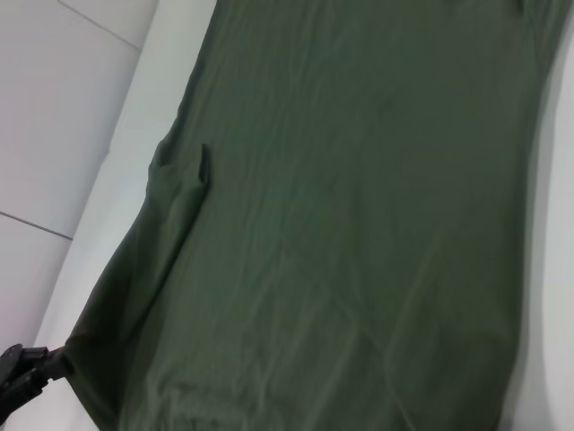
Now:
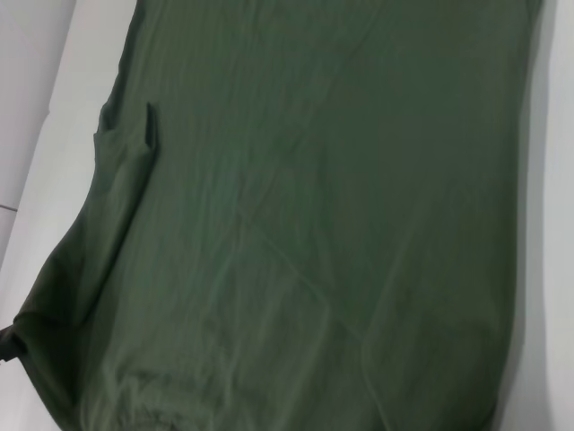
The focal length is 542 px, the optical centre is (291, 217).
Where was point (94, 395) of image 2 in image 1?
[136, 406]
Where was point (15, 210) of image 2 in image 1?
[71, 239]
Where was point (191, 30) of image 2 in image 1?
[246, 80]
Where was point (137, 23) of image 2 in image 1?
[197, 74]
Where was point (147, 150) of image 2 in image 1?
[200, 184]
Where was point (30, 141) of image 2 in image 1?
[90, 176]
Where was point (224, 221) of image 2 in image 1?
[267, 247]
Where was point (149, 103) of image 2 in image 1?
[204, 144]
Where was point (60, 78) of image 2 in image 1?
[122, 121]
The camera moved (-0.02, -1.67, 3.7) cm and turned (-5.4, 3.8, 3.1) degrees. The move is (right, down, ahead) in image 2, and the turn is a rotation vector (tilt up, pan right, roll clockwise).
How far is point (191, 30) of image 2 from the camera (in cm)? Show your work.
Same point in image 1: (246, 80)
Lens distortion: small
Corrected for the turn = (246, 80) rotated by (5.4, -3.8, -3.1) degrees = (199, 27)
Parallax in x = 199 − 191 = 8 px, too small to triangulate
Depth by eye ≈ 50.9 cm
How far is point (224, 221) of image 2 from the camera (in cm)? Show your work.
Same point in image 1: (267, 247)
Lens distortion: small
Corrected for the turn = (267, 247) rotated by (5.4, -3.8, -3.1) degrees = (231, 198)
Parallax in y = 198 − 221 = -23 px
Pixels from centre = 198 − 217 = -19 px
Depth = (focal length × move down − pixels from centre × move ahead) ÷ parallax = (542 × (-1.67) − (-19) × 3.7) ÷ (-23) = (-905.14 − (-70.3)) ÷ (-23) = -834.84 ÷ (-23) = 36.3 cm
